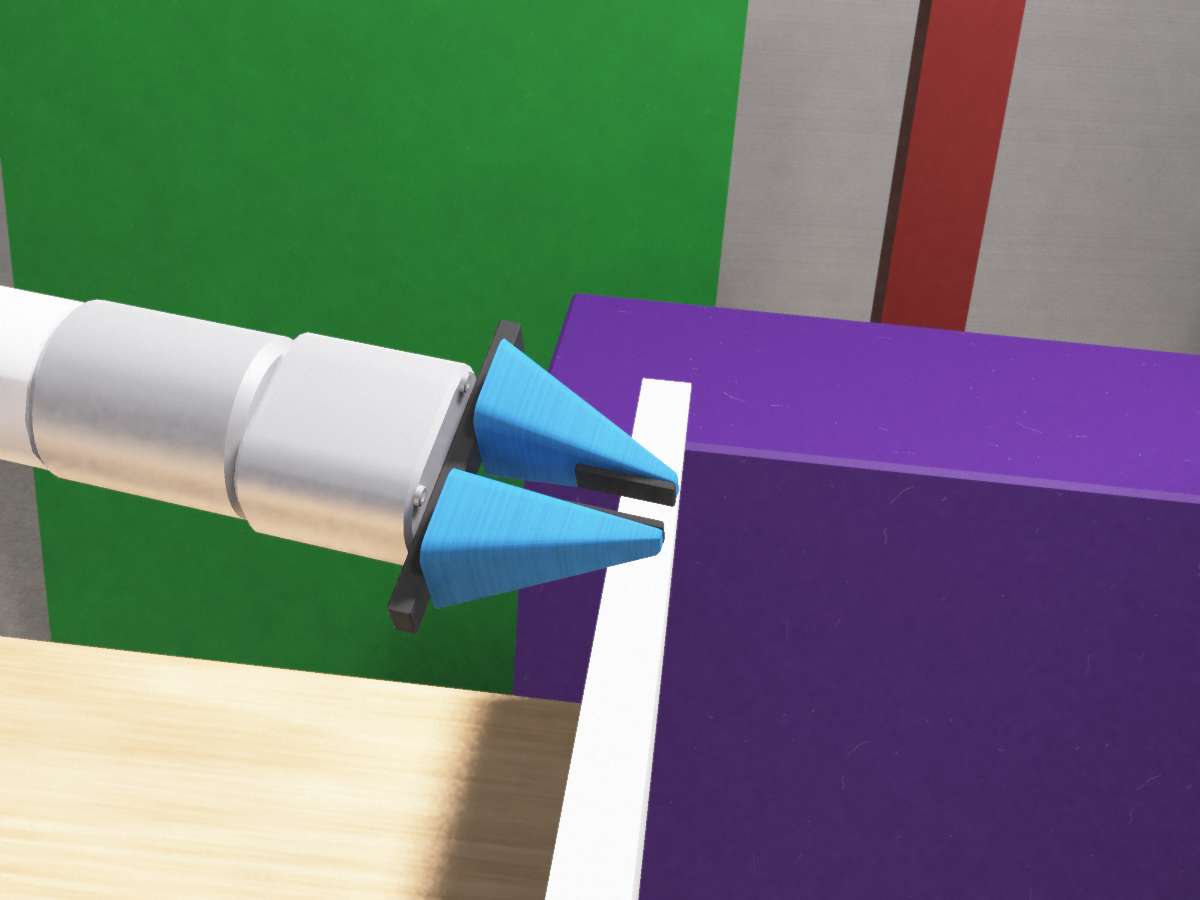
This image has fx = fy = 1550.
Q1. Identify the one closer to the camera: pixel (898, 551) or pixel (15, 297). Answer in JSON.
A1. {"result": "pixel (15, 297)"}

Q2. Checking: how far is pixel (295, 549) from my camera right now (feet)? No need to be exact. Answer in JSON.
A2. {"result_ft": 5}

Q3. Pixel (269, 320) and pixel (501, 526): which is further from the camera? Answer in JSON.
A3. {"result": "pixel (269, 320)"}

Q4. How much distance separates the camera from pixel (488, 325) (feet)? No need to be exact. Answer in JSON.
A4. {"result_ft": 5}

